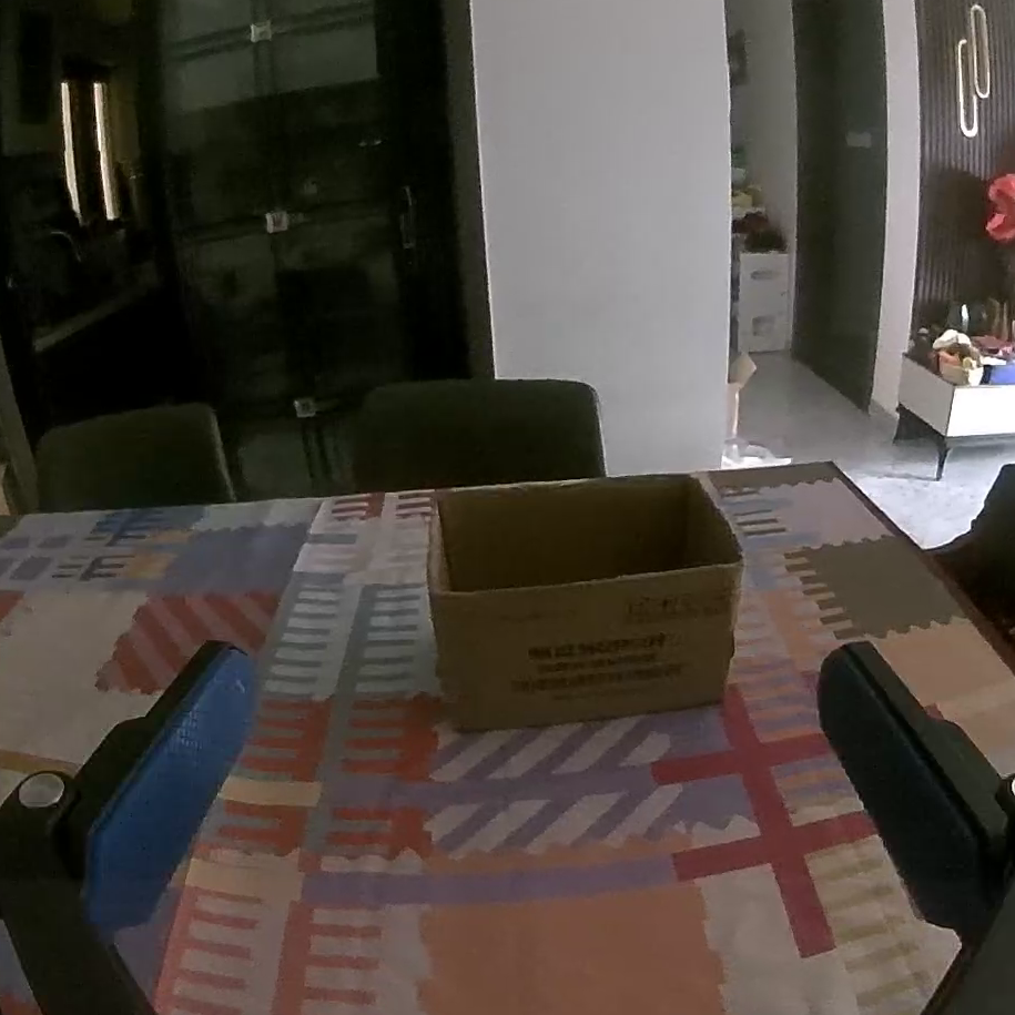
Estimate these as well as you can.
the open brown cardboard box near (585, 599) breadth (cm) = 22.4
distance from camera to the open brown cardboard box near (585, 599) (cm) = 47.1
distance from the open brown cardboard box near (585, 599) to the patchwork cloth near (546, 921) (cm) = 22.8
